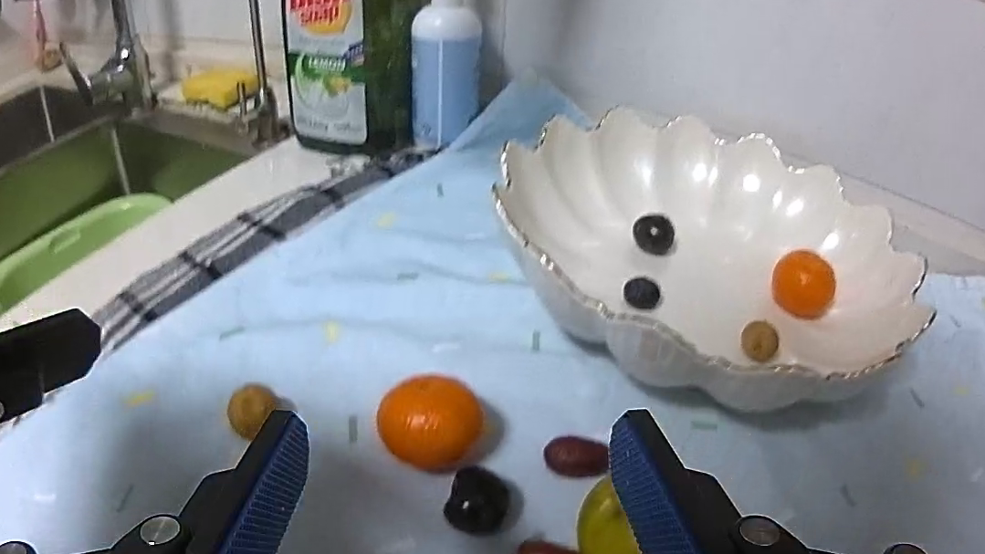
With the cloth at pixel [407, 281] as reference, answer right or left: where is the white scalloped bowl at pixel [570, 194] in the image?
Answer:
right
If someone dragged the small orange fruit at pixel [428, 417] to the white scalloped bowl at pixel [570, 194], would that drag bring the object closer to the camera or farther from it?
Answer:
farther
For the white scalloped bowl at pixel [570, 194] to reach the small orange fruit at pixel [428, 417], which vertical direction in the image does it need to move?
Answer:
down
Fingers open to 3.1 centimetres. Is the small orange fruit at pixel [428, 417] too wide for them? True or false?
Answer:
true
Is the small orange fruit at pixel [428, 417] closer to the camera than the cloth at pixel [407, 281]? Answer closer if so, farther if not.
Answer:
closer
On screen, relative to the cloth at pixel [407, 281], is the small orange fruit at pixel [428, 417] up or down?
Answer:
down
